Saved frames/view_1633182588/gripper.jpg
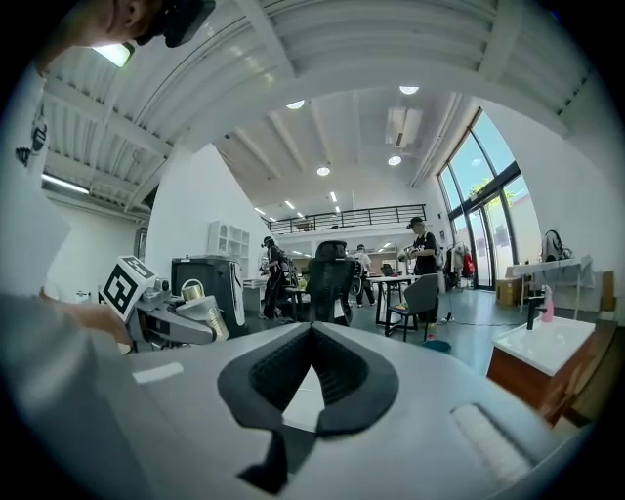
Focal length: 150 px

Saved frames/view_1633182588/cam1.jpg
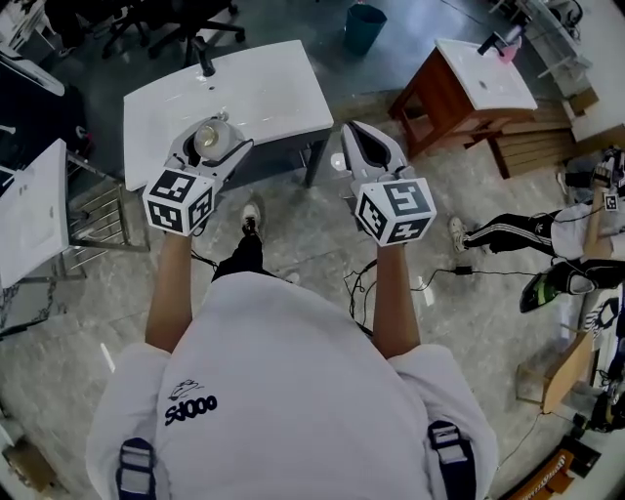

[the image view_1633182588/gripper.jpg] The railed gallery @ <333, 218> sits 6.07 meters from the camera.
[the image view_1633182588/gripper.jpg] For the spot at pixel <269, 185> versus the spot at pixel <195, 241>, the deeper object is the spot at pixel <269, 185>.
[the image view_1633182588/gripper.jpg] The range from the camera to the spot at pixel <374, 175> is 5.57 meters.
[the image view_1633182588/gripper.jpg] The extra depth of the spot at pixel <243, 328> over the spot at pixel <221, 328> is 1.30 meters.
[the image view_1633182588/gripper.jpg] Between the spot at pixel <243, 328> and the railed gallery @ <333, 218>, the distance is 5.35 meters.
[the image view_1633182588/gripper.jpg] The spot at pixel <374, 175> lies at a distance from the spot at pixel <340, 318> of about 6.24 meters.
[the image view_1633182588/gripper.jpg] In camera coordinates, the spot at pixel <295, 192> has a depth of 6.09 meters.
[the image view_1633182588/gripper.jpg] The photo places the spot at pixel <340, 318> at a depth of 1.17 meters.
